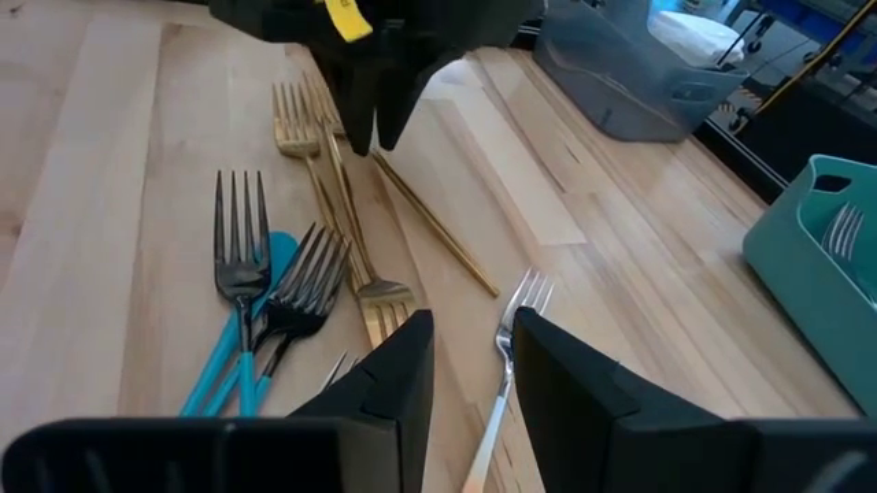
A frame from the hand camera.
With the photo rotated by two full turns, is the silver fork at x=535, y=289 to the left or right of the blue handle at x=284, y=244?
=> Right
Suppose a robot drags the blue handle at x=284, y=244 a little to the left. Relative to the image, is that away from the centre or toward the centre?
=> Away from the centre
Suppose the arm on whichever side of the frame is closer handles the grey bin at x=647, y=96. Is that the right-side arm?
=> Yes
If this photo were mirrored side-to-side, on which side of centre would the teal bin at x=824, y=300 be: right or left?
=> Left
